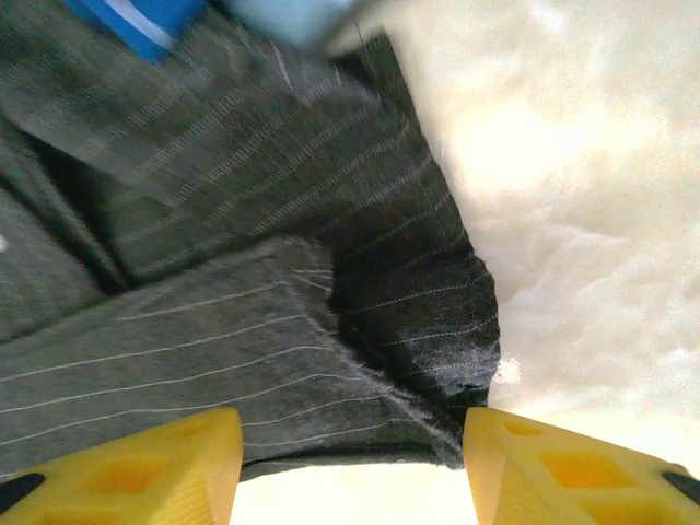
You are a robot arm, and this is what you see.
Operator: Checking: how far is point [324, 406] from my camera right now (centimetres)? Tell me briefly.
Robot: Somewhere near 14.3cm.
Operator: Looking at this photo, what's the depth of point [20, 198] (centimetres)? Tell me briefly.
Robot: Estimated at 12.7cm.
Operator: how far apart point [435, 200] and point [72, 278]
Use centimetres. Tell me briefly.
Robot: 11.8cm or so.
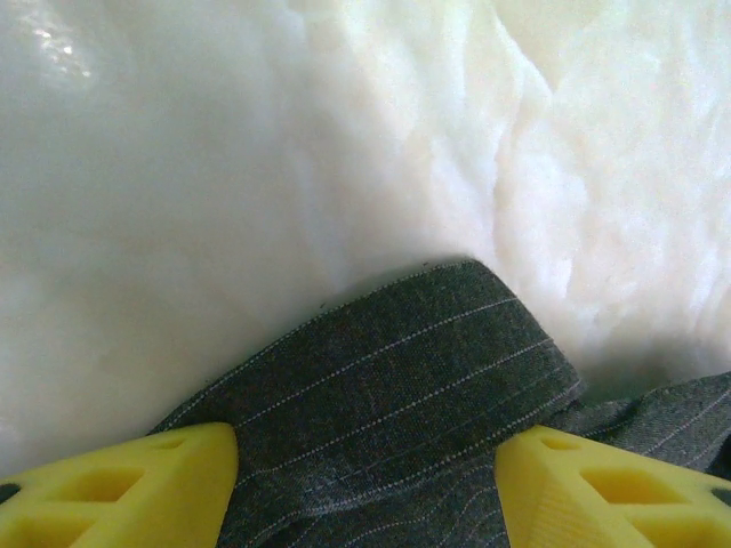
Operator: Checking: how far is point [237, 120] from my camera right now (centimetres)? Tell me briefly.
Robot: Somewhere near 7.7cm.
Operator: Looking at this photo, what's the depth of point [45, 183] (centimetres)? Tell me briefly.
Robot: Estimated at 6.9cm.
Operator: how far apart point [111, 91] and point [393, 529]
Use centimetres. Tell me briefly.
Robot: 10.9cm or so.
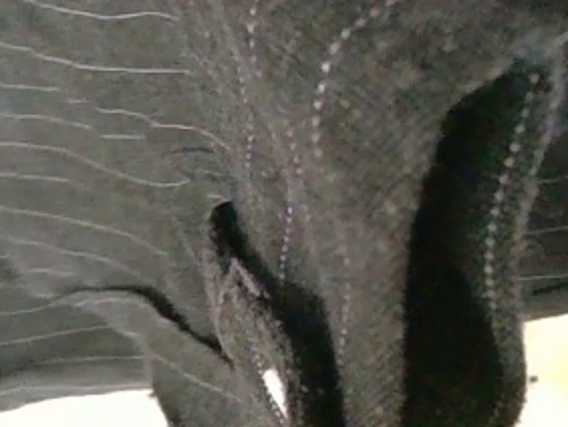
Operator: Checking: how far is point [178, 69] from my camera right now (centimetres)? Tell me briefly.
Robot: Somewhere near 22.4cm.
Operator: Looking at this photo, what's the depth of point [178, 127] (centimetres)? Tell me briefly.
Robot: Estimated at 23.6cm.
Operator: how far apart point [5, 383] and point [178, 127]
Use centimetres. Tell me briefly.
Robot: 15.8cm or so.
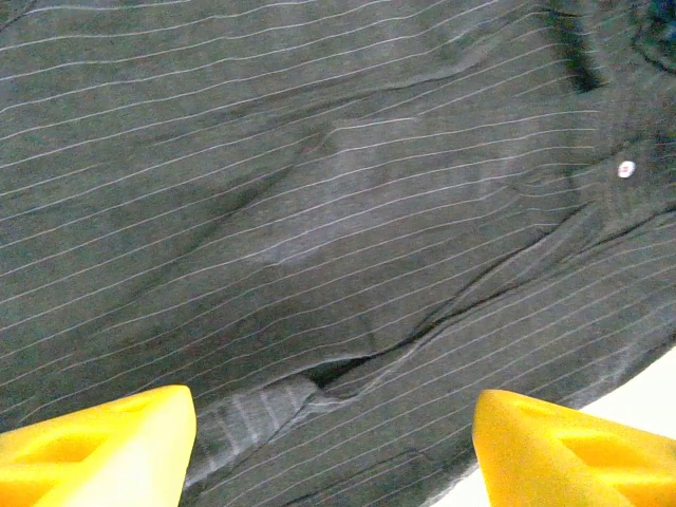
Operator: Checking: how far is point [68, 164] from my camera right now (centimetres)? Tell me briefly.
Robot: Somewhere near 20.0cm.
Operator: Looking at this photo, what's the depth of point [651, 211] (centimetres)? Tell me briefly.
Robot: Estimated at 31.8cm.
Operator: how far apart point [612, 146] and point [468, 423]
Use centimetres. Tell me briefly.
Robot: 23.0cm or so.
